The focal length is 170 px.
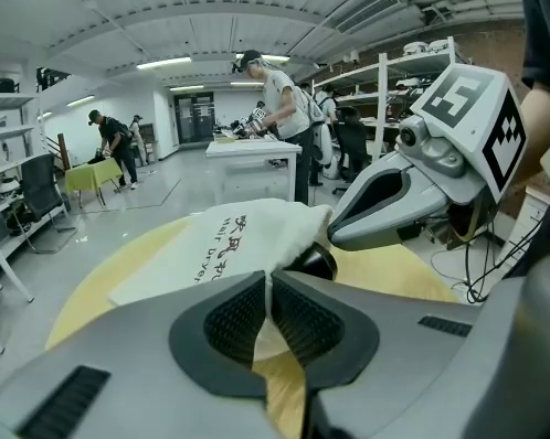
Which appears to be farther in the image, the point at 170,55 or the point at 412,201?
the point at 170,55

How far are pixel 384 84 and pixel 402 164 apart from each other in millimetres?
2759

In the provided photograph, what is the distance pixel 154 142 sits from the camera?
4.36 meters

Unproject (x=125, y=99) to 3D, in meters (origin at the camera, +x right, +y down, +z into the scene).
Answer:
(-4.714, -3.570, 3.212)

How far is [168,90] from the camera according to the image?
13.373 ft

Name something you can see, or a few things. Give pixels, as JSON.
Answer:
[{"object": "dark hair dryer", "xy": [317, 261]}]

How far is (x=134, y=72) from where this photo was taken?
2.48 metres

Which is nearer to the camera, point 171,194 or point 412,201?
point 412,201

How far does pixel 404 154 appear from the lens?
13.3 cm

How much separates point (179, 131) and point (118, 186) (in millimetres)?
3364

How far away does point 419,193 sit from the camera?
0.342 ft

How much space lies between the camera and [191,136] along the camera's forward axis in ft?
16.18

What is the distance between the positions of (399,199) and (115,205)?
10.424 feet

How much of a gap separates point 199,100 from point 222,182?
17.882 ft

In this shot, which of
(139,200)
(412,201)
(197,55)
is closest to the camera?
(412,201)

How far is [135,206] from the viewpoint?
1.99 m

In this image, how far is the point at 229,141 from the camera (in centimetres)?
134.7

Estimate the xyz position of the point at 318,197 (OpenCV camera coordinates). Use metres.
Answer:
(0.625, -0.299, 2.331)
